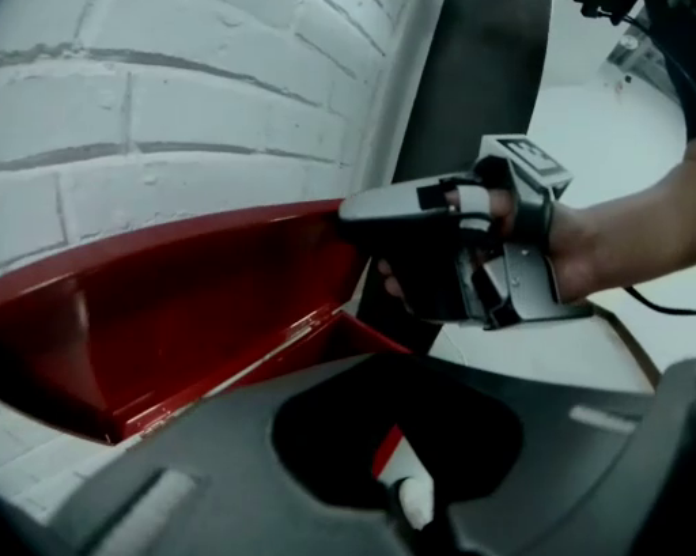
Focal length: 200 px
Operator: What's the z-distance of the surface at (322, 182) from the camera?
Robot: around 27.2 cm
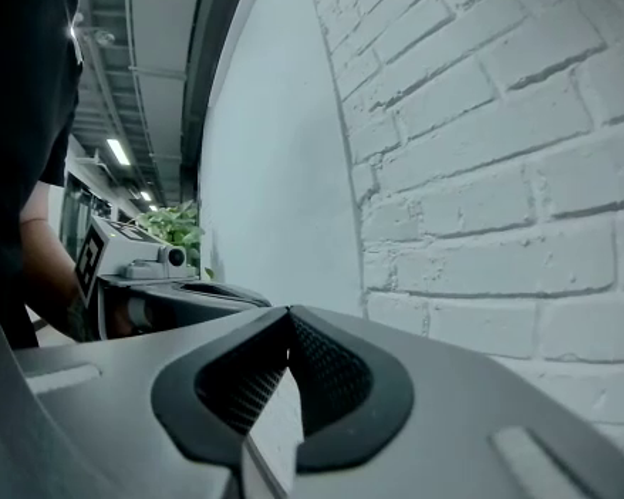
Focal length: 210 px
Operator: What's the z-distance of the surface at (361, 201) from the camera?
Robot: around 24.0 cm
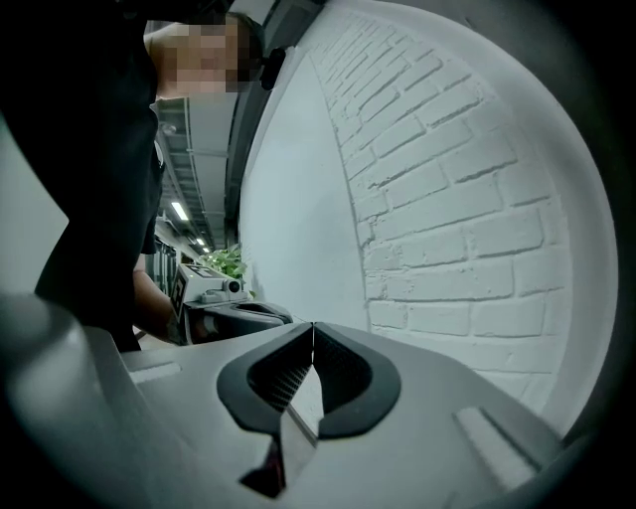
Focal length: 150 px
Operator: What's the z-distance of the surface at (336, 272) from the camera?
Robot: around 44.5 cm
